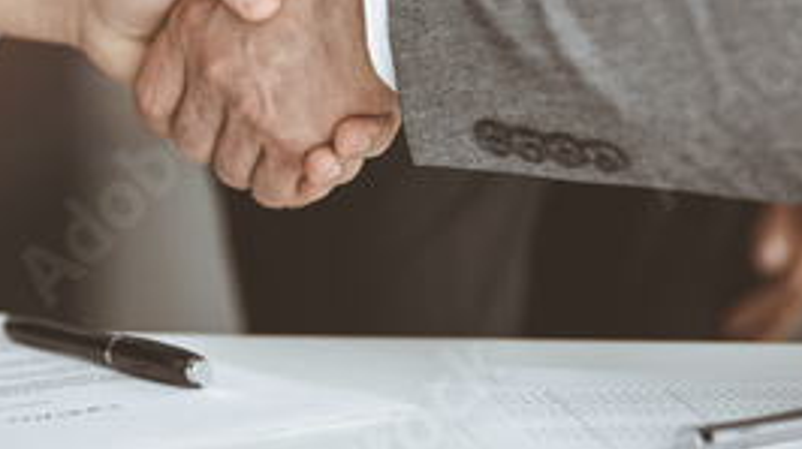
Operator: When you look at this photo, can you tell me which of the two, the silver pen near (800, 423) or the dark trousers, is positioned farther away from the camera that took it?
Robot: dark trousers
